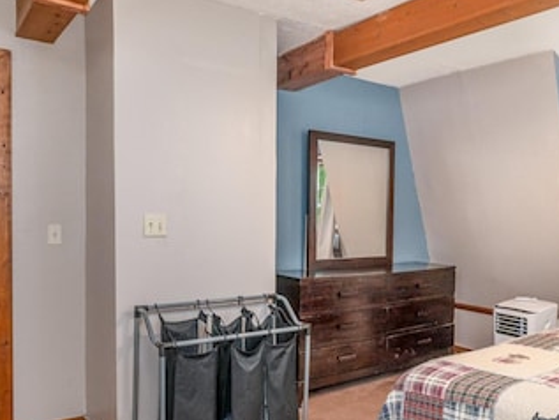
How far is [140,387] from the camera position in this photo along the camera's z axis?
2805mm

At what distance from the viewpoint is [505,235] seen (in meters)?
4.24

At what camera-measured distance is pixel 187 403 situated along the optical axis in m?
2.56

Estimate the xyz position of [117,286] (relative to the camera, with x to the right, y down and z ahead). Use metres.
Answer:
(-0.76, 0.38, 2.79)

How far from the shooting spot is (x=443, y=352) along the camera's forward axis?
4376 mm

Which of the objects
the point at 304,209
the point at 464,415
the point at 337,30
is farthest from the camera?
the point at 304,209

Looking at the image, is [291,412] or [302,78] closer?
[291,412]

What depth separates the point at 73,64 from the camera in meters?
3.32

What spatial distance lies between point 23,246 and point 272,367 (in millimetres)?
1518

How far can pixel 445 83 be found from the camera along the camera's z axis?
4.14 metres

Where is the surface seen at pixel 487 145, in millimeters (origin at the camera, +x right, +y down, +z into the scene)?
(1568, -483, 4019)

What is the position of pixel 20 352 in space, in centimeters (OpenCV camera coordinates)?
(-138, 78, 319)

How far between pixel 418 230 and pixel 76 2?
3254 millimetres

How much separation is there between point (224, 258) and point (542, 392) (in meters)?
1.90

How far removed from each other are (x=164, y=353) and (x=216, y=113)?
126 centimetres

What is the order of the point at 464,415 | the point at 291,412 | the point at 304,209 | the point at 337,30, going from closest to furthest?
the point at 464,415 < the point at 291,412 < the point at 337,30 < the point at 304,209

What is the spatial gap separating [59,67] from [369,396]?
276 centimetres

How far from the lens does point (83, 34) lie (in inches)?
131

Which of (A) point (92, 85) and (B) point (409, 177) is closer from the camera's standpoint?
(A) point (92, 85)

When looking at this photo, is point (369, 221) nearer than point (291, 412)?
No

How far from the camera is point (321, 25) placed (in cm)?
328

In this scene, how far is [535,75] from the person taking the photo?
3.50m

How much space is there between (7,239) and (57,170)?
444mm
